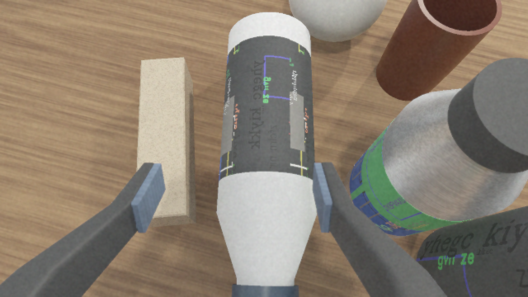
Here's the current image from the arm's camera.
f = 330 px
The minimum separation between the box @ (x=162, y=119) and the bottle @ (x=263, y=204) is 0.6 in.
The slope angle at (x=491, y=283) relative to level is 90 deg.
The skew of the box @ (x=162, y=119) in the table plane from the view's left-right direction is 85 deg.
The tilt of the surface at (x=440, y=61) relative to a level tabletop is 89 deg.
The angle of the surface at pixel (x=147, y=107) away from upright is 90 deg.
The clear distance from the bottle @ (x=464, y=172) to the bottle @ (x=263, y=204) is 0.8 in.
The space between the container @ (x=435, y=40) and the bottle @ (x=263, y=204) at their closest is 1.8 in.
